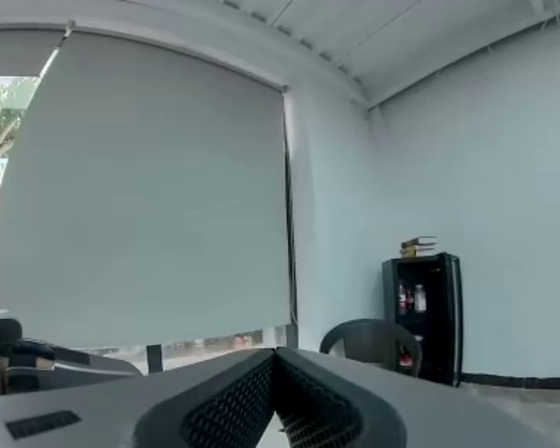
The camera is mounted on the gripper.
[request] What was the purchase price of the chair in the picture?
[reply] The price of the chair cannot be determined from the photo.
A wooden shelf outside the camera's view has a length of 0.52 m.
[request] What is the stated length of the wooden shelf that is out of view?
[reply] The stated length of the wooden shelf is 0.52 m.
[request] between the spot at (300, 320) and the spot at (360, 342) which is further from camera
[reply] The spot at (300, 320), it's more distant.
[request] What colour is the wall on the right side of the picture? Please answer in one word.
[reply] White
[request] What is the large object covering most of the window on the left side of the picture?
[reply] It is a roller blind.
